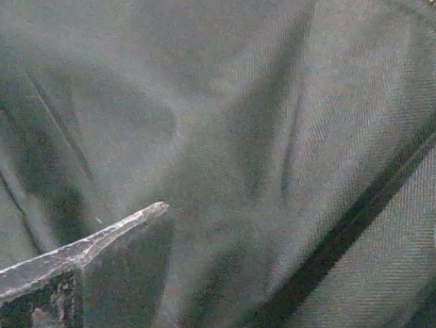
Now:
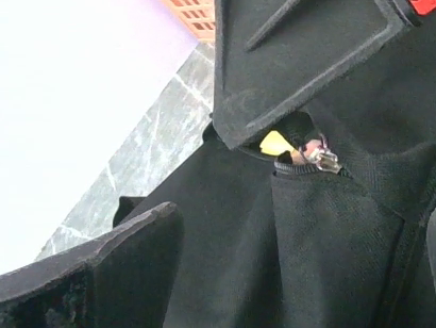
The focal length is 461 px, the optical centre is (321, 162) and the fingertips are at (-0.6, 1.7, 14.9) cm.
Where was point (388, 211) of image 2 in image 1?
out of view
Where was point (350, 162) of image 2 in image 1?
out of view
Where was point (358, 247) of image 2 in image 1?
[415, 85]
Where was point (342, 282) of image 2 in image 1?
[380, 116]
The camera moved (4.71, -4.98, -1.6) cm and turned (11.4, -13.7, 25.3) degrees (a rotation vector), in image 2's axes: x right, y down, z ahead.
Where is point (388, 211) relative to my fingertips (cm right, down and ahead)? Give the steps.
In image 1: out of view, so can't triangulate
Depth: about 17.0 cm
Right of the camera = (x - centre x) * depth / focal length = (388 - 321) * 17.0 / 461 = 2.5 cm
Down from the camera = (y - centre y) * depth / focal length = (211 - 162) * 17.0 / 461 = 1.8 cm
From the fingertips = (right, down, depth) - fingertips = (2.5, 1.8, 17.0) - (-0.6, 1.7, 14.9) = (3.1, 0.1, 2.1) cm
Between the fingers? maybe
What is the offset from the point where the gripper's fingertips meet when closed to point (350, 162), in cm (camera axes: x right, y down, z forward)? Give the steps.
In image 1: out of view, so can't triangulate
Depth: about 16.9 cm
Right of the camera = (x - centre x) * depth / focal length = (350 - 321) * 16.9 / 461 = 1.1 cm
Down from the camera = (y - centre y) * depth / focal length = (162 - 162) * 16.9 / 461 = 0.0 cm
From the fingertips = (right, down, depth) - fingertips = (1.1, 0.0, 16.9) - (-0.6, 1.7, 14.9) = (1.7, -1.7, 2.0) cm
Between the fingers? no
